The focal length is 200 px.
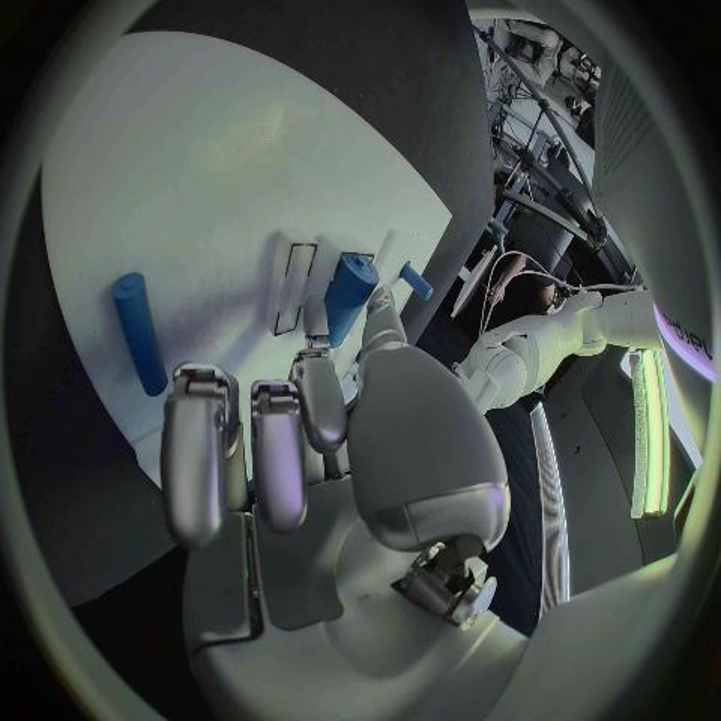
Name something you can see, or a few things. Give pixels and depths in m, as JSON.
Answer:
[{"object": "short blue cylindrical peg", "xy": [350, 296], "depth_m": 0.133}]

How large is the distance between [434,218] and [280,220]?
8.49 inches

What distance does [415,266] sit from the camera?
0.881 ft

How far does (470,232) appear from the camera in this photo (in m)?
0.414

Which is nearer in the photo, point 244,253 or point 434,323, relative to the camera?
point 244,253

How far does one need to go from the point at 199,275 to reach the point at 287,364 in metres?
0.109

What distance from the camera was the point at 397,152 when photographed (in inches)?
4.65

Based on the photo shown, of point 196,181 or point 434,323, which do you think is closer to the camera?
point 196,181

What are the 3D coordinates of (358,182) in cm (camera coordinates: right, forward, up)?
(0.2, 11.4, 9.3)

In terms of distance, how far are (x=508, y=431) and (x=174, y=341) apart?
2342 millimetres

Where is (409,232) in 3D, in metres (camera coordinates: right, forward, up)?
(0.059, 0.200, 0.112)

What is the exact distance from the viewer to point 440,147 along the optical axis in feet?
0.484

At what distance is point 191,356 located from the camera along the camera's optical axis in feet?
0.310

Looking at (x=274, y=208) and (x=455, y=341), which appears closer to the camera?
(x=274, y=208)

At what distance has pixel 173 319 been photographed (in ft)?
0.248

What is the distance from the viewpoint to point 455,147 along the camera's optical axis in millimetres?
164

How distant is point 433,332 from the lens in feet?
6.812

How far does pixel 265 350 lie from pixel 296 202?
0.292 feet
